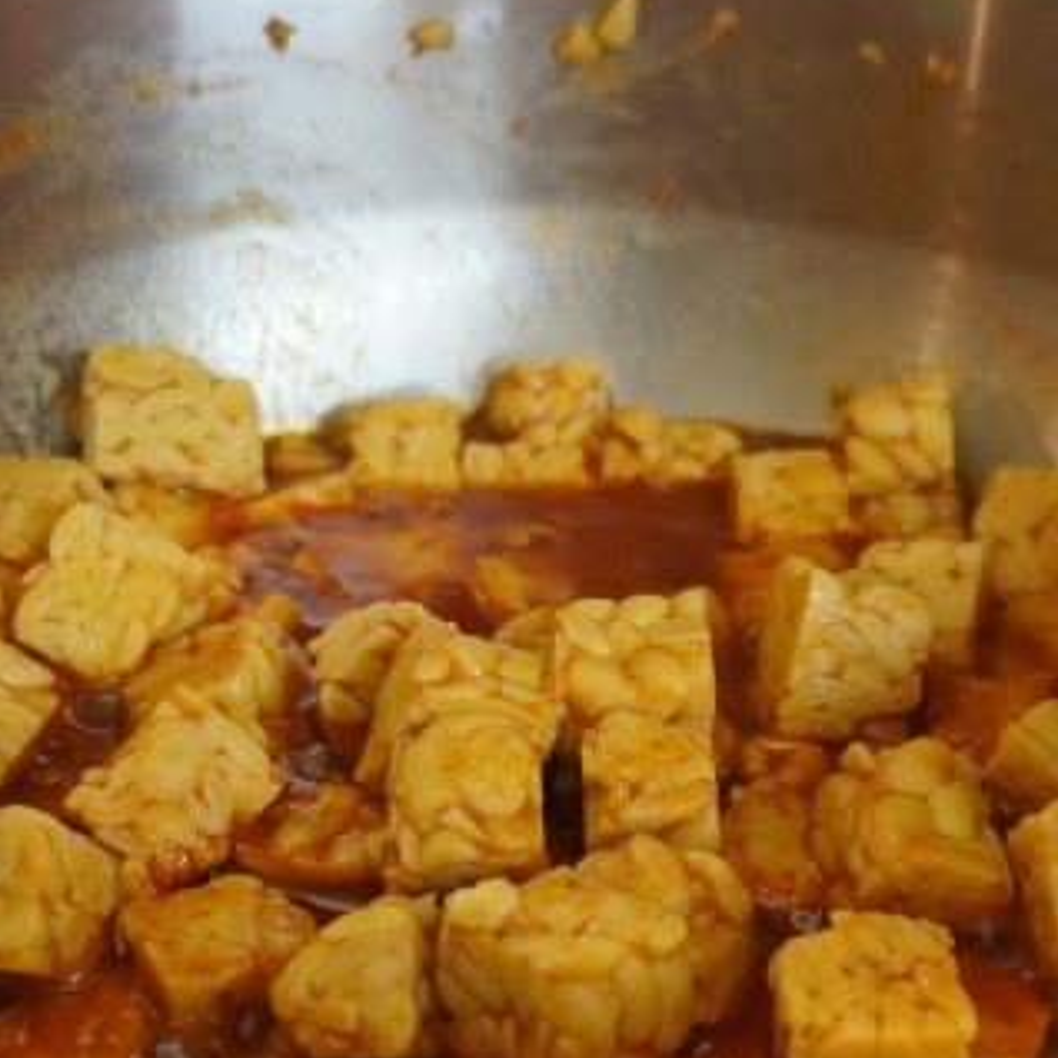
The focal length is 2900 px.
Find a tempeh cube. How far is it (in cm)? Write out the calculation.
Position in the image: (593, 966)
Endpoints: (450, 1013), (750, 913)
Size in pixels = √((750 − 450)² + (1013 − 913)²) = 316 px
Physical size ≈ 3.2 cm
Distance = focal length × physical size / size in pixels = 2900 × 3.2 / 316 = 29.4 cm
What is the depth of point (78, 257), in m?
0.374
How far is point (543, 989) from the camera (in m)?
0.288
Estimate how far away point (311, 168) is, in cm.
38.3
